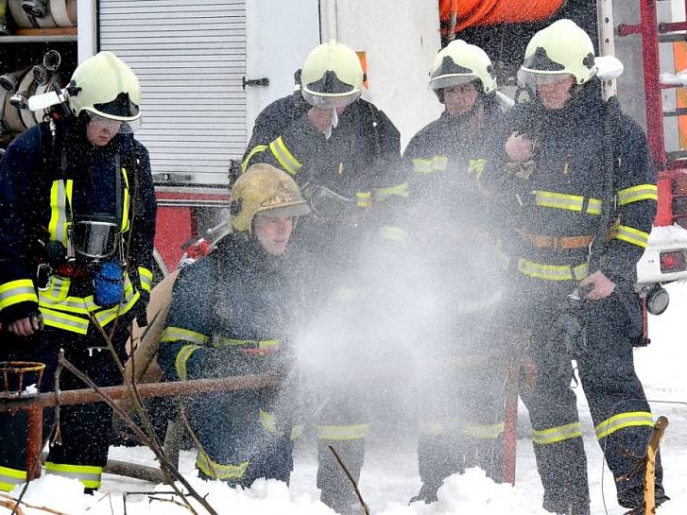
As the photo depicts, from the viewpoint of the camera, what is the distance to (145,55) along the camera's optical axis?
1185 centimetres

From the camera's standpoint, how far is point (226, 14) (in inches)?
442

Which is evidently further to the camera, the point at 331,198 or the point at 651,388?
the point at 651,388

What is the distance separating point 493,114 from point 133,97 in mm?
2426

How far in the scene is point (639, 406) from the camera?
8.45m

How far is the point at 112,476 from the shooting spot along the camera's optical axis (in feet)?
33.2

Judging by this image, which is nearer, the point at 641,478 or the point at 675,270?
the point at 641,478

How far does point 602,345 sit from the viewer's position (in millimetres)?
8500

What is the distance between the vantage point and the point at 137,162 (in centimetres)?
783

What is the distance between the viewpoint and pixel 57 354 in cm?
733

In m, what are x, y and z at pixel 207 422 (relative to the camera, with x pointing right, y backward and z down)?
(-0.46, -7.03, 0.56)

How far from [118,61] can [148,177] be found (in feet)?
1.88

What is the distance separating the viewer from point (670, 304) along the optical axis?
20907mm

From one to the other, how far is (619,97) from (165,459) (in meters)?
9.29

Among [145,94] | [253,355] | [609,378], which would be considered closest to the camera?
[253,355]

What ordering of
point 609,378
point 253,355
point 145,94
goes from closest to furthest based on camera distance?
point 253,355 < point 609,378 < point 145,94

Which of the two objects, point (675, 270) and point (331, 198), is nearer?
point (331, 198)

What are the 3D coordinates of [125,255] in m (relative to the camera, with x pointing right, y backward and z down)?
(-0.81, -7.71, -0.01)

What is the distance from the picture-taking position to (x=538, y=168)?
28.0ft

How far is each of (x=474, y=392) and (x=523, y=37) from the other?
5.48m

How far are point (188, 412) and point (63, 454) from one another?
554 mm

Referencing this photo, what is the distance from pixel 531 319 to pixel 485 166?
710 millimetres

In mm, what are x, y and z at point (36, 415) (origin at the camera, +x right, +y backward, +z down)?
(-774, -5219, 398)
